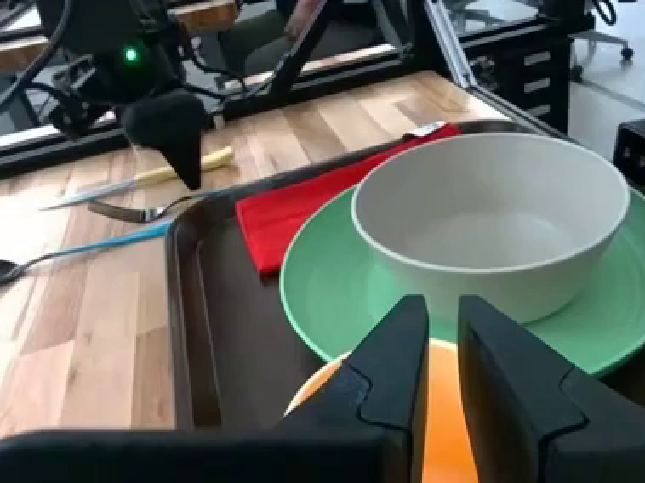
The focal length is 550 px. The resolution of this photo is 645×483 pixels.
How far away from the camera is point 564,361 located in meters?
0.07

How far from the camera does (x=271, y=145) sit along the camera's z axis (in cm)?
67.7

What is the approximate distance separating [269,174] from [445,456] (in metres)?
0.41

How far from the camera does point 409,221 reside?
41.0 cm

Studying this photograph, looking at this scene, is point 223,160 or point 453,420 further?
point 223,160

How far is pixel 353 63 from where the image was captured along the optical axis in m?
0.82

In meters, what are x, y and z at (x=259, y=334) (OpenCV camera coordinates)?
(-0.042, 0.064, 0.392)

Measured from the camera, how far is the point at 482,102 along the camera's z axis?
25.83 inches

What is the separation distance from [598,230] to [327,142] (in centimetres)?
37.4

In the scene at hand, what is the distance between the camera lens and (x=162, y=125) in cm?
46.0

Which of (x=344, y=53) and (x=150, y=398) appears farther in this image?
(x=344, y=53)

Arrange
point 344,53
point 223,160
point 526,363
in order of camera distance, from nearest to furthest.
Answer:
point 526,363, point 223,160, point 344,53

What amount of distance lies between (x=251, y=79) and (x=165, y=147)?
0.40 meters

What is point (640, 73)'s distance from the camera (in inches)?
115.14

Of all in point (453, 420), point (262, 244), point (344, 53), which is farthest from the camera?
point (344, 53)

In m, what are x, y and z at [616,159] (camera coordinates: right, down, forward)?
(0.254, -0.071, 0.444)

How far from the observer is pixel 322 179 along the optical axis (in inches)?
20.99

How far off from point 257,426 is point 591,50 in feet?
12.21

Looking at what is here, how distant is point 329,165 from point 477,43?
1.344 ft

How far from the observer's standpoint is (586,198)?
13.88 inches

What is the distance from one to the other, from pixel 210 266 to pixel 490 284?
10.53 inches

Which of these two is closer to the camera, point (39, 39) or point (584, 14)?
point (584, 14)

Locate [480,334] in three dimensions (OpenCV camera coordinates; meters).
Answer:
(0.025, 0.015, 0.085)
